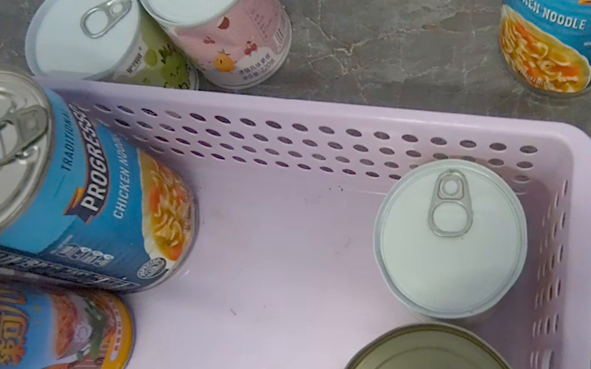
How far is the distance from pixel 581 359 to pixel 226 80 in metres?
0.285

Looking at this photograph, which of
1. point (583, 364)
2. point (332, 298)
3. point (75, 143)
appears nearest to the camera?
point (583, 364)

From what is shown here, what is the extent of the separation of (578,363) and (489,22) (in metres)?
0.238

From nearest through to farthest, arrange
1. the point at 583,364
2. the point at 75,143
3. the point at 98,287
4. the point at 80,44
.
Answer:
1. the point at 583,364
2. the point at 75,143
3. the point at 98,287
4. the point at 80,44

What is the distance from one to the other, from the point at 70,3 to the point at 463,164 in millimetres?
266

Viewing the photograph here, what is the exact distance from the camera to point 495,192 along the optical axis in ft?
0.663

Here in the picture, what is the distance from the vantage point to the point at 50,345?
257 millimetres

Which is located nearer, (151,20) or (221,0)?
(221,0)

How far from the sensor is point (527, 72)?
0.877ft

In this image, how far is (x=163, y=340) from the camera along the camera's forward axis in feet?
1.003

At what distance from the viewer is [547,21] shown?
0.226 m

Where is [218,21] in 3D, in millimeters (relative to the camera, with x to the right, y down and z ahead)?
(-41, -89, 307)

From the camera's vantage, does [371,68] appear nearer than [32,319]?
No

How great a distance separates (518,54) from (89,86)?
0.805ft

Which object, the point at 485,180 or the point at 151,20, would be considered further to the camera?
the point at 151,20

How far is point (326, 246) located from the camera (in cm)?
29.0

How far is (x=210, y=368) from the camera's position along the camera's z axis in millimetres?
288

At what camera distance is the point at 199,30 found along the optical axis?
31.1 cm

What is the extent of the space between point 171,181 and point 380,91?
146mm

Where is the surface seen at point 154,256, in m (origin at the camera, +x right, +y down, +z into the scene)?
(-0.080, 0.043, 0.298)

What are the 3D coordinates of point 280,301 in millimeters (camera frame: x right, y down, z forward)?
(-7, 69, 288)

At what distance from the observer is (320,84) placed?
0.339m

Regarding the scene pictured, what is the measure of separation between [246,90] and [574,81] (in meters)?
0.226
